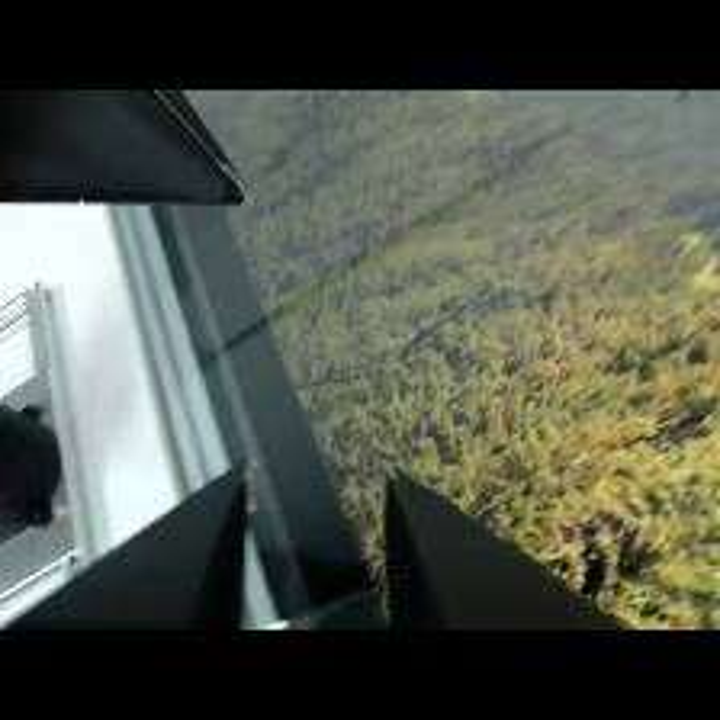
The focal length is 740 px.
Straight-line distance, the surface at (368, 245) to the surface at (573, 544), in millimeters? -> 277 millimeters
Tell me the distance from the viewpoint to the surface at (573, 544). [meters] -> 0.389 meters
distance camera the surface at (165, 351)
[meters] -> 0.624 meters
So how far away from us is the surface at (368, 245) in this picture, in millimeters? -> 562 millimeters
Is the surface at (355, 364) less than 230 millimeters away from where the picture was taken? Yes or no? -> no
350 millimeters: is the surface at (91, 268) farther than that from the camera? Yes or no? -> yes
